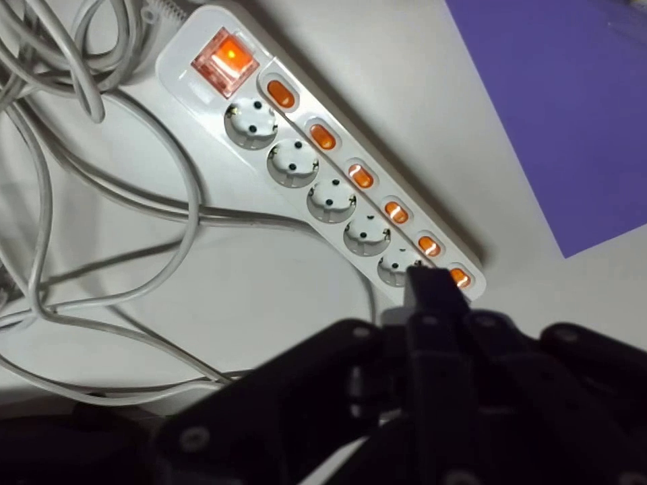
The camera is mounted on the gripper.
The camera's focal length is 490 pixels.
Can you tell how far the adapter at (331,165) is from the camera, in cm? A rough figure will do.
Around 37 cm.
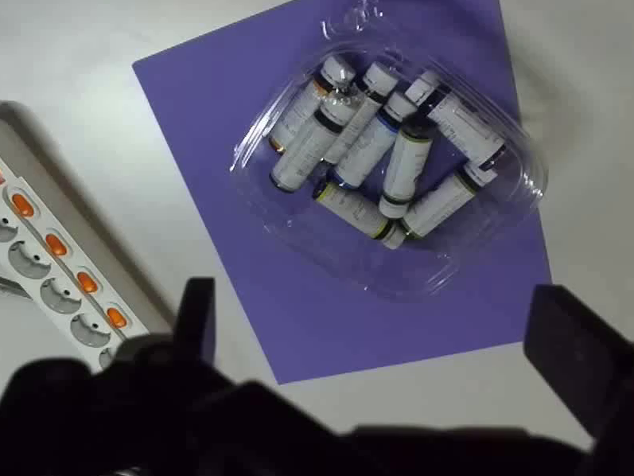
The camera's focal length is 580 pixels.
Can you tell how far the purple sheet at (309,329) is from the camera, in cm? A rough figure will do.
Around 54 cm.
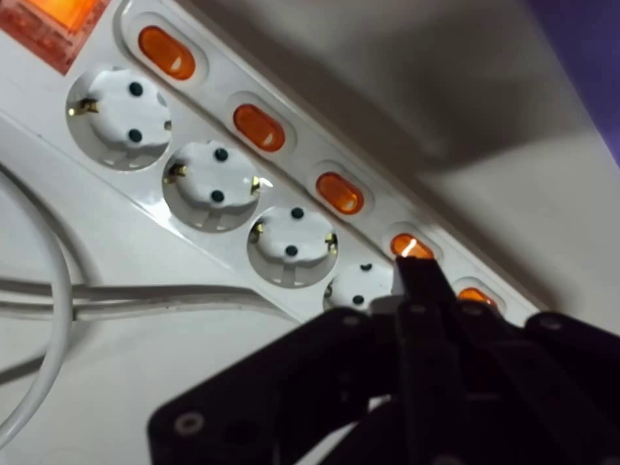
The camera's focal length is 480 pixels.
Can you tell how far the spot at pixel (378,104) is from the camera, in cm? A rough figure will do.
Around 22 cm.
